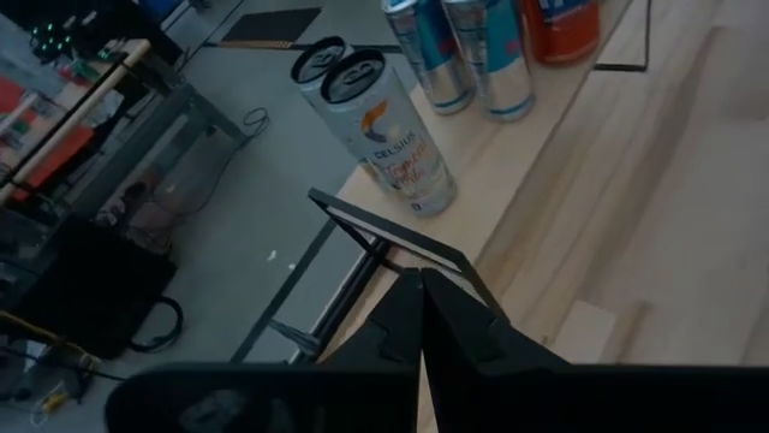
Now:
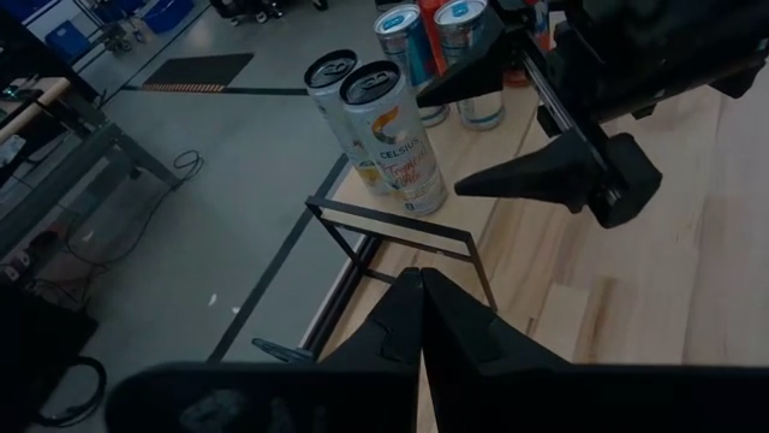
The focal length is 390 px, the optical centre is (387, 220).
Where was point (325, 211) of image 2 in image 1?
[329, 206]
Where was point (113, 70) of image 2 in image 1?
[195, 27]
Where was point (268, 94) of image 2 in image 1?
hidden
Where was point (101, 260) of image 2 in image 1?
[181, 210]
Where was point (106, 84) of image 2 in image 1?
[189, 42]
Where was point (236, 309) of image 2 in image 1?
[292, 265]
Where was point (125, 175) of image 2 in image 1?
[201, 131]
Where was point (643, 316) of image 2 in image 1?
[679, 354]
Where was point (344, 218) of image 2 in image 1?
[347, 216]
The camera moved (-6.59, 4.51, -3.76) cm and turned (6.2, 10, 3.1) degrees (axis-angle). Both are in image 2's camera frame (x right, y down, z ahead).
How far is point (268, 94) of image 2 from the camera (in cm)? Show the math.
In image 1: hidden, so can't triangulate
Depth by eye ~ 282.3 cm
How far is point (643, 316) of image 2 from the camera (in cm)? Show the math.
In image 1: (679, 354)
Lens distortion: small
Without the rotation = (679, 354) rotated by (-6.2, -10, -3.1) degrees = (600, 372)
Parallax in y = 372 - 316 = 56 px
Pixels from centre = 372 - 220 = 152 px
Depth = (focal length * move down - pixels from centre * move ahead) / parallax = (390 * 4.51 - 152 * (-3.76)) / 56 = (1758.9 - (-571.52)) / 56 = 2330.42 / 56 = 41.6 cm
